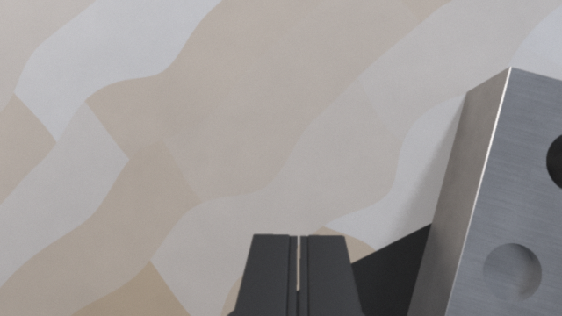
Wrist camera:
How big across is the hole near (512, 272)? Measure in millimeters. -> 29
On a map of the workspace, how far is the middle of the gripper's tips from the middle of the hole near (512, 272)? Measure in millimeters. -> 109
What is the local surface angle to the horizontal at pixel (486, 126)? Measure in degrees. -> 90
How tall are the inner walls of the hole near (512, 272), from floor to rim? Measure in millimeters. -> 9
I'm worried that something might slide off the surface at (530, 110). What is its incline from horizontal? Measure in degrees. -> 0
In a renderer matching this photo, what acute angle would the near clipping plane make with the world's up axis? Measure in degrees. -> 85
